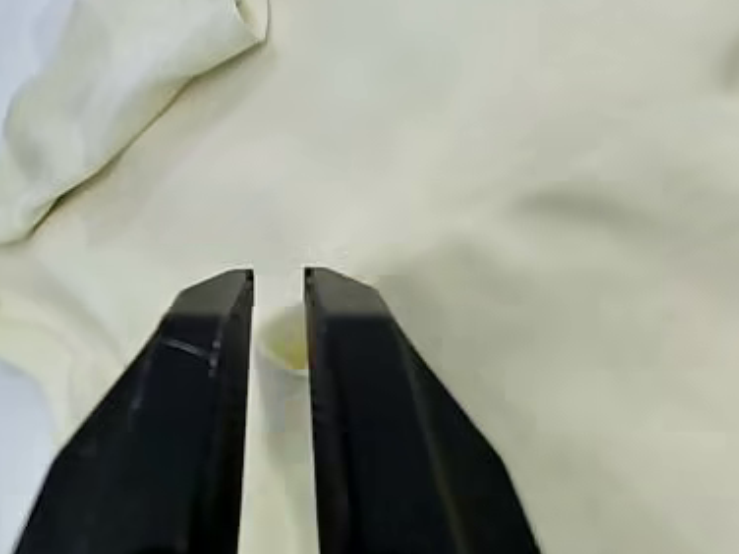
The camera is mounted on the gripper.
Where along the depth axis is the spot at pixel (309, 57), counting from the camera?
Answer: Roughly 18.0 cm.
closer one? the spot at pixel (382, 331) / the spot at pixel (75, 164)
Answer: The spot at pixel (382, 331).
Of the spot at pixel (116, 103) and the spot at pixel (329, 103), which has the smaller depth?
Answer: The spot at pixel (329, 103).
